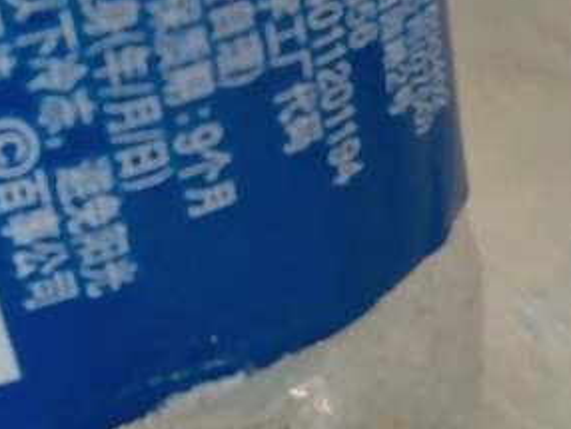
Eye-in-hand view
What's the depth to the point at column 112, row 230? A rough figure will do. Answer in a sentence.
The distance between the lens and the point at column 112, row 230 is 2 inches.

distance from camera to the point at column 80, row 392? A rough figure will do. Answer in a sentence.
The distance from the camera to the point at column 80, row 392 is 2 inches.

Quick one: depth of the point at column 516, row 350? A rough figure will do. Answer in a sentence.
The point at column 516, row 350 is at a depth of 14 inches.

Estimate how far from the lens the point at column 254, row 244 is. A rough figure will do. Answer in a sentence.
The point at column 254, row 244 is at a depth of 2 inches.

Less than 1 inch between the lens and the point at column 350, row 298? (yes/no)
No

